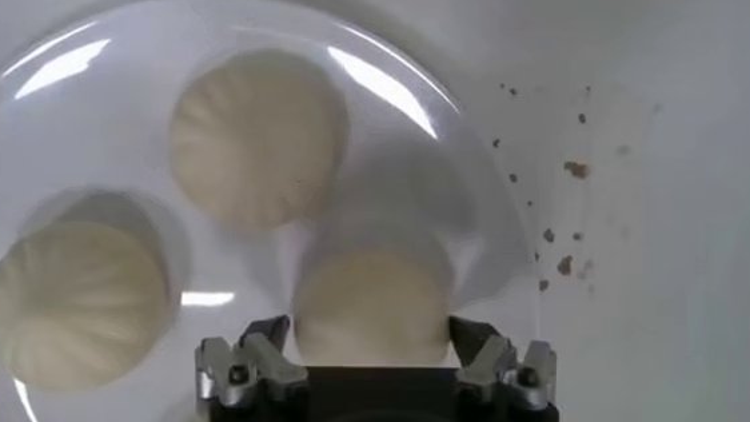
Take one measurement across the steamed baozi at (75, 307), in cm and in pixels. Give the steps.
Real span ~ 8.0 cm
Edge pixels: (75, 222), (75, 390)
Apparent span = 390 - 222 = 168 px
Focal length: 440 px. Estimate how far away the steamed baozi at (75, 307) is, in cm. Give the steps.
Distance from the camera = focal length * real span / apparent span = 440 * 8.0 / 168 = 21.0 cm
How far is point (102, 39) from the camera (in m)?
0.218
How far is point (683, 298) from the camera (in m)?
0.261
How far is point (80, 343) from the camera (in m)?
0.198
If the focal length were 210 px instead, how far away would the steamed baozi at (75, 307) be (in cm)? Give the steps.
Distance from the camera = focal length * real span / apparent span = 210 * 8.0 / 168 = 10.0 cm
